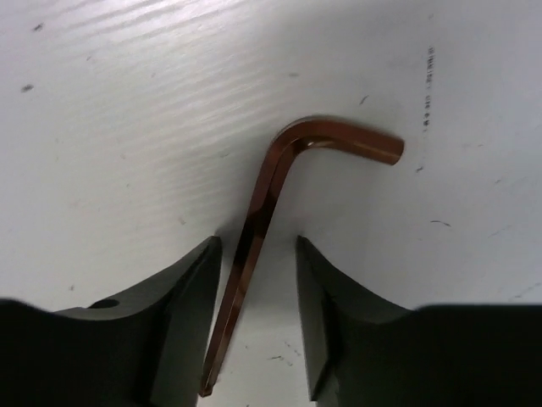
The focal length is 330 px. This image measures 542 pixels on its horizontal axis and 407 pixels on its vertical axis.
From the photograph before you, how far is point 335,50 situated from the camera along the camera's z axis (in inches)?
4.32

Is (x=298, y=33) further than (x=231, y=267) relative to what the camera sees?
No

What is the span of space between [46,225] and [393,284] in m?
0.164

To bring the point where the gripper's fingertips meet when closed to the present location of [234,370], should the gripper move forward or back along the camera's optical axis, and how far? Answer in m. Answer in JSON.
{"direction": "forward", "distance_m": 0.048}

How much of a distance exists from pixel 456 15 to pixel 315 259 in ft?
0.297

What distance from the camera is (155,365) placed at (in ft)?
0.212

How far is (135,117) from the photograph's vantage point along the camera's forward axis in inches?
4.81

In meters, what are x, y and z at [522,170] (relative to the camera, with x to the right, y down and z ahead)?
(0.099, -0.015, 0.129)

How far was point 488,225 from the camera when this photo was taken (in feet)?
0.467

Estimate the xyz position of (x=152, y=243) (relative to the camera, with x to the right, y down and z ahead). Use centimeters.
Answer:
(-5.4, 1.6, 15.1)

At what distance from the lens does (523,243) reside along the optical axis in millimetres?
147

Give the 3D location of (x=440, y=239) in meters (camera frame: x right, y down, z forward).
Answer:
(0.075, 0.014, 0.147)

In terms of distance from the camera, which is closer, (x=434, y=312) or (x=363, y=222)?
(x=434, y=312)

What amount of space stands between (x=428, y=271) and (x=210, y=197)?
4.20 inches

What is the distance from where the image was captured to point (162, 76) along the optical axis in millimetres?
115

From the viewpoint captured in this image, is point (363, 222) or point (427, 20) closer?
point (427, 20)

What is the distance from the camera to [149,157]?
130mm

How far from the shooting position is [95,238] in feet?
0.494

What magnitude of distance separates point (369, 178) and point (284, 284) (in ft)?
0.216

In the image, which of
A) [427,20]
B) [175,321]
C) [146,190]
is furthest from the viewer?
[146,190]

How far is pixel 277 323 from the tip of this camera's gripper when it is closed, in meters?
0.053

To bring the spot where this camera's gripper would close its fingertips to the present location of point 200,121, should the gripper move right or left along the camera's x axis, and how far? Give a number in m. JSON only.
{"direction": "left", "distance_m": 0.020}

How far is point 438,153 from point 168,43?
0.105m

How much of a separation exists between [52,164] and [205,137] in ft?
0.211

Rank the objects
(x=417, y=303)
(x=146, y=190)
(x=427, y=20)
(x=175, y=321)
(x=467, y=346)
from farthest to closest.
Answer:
1. (x=417, y=303)
2. (x=146, y=190)
3. (x=427, y=20)
4. (x=175, y=321)
5. (x=467, y=346)

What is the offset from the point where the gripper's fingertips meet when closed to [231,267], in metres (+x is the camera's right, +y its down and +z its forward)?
(-0.012, 0.011, 0.008)

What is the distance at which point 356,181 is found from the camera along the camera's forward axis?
0.133 meters
